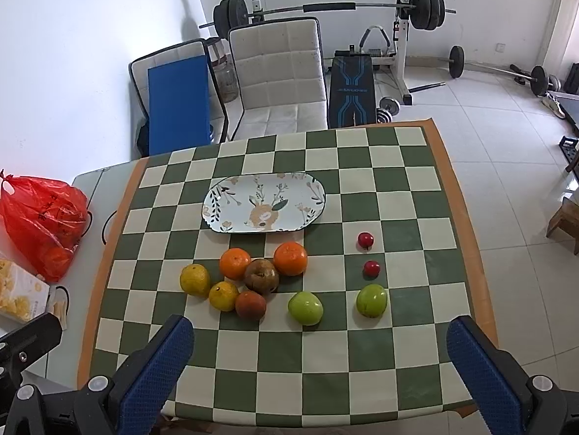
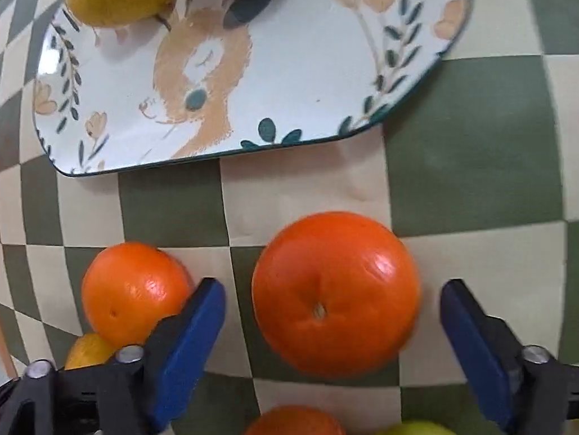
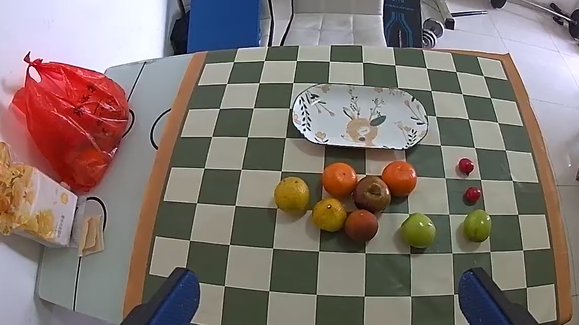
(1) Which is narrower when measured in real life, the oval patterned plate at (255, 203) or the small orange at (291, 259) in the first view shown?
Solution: The small orange.
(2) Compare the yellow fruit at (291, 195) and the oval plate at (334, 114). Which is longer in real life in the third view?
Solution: The oval plate.
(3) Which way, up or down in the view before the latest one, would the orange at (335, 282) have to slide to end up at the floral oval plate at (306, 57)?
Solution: Up.
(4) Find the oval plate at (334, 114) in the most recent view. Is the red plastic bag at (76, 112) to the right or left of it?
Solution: Left.
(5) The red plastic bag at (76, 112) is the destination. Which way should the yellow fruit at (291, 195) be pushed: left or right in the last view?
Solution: Left.
